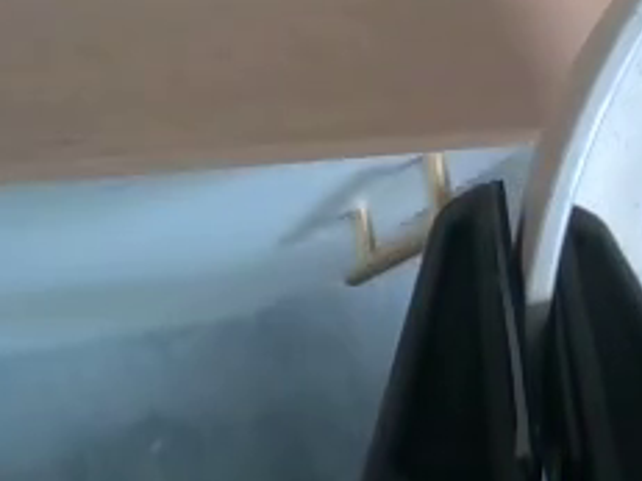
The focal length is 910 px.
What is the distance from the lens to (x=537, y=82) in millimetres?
208

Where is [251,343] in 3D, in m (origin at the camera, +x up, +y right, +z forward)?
(-0.105, -0.068, 0.947)

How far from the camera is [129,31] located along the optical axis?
0.182 metres

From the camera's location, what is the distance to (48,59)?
0.580 ft

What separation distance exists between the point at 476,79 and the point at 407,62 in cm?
1.7

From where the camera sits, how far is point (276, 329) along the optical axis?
37.92 inches

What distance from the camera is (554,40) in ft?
0.698

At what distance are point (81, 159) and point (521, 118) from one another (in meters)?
0.095

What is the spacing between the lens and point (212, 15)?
0.188 metres

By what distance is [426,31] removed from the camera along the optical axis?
0.202 meters

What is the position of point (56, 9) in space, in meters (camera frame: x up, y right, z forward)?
(0.043, -0.049, 0.179)

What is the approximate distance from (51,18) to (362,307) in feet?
2.721

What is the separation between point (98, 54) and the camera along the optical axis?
0.589 ft

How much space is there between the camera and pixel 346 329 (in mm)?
979

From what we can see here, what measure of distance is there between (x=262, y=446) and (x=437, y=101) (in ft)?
2.564

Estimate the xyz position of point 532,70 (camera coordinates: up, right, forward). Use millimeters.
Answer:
(40, 49, 208)
